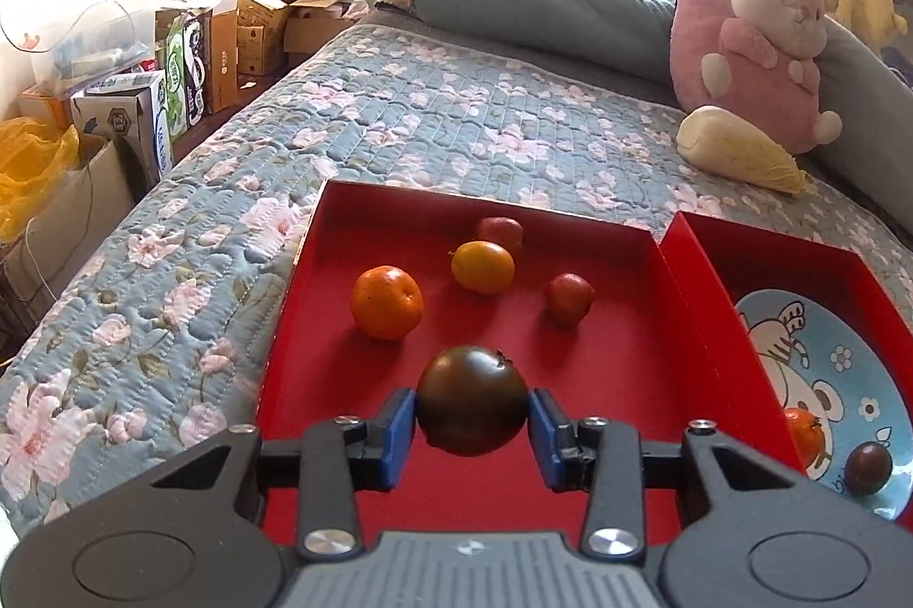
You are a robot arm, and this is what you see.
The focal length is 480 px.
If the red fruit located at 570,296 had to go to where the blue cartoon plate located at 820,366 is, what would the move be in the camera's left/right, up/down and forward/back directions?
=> 0.224 meters to the right, 0.059 meters down, 0.028 meters forward.
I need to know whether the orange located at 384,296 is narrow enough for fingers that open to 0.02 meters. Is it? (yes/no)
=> No.
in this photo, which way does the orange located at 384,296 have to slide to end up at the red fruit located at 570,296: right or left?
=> Right.
